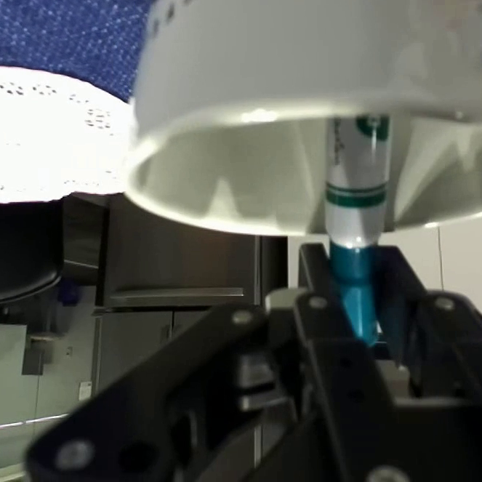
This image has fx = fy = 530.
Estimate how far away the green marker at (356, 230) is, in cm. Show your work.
Physical span ≈ 1.5 cm
Endpoints: (326, 229), (382, 231)
Span in pixels = √((382 - 326)² + (231 - 229)²) = 56 px
Depth = focal length · physical span / span in pixels = 530 · 1.5 / 56 = 14.2 cm
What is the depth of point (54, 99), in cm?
26.9
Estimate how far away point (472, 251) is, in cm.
270.2
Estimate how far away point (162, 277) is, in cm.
300.0
